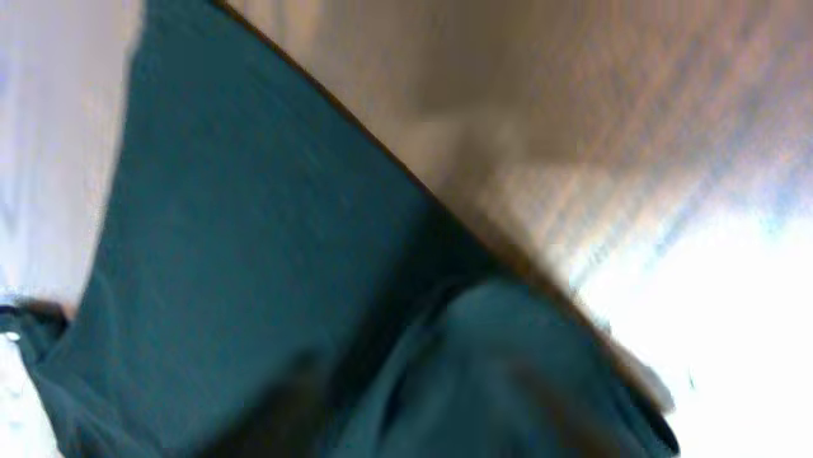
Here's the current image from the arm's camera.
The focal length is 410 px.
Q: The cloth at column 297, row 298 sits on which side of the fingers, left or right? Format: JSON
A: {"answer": "left"}
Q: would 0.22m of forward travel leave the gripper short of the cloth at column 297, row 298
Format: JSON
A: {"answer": false}
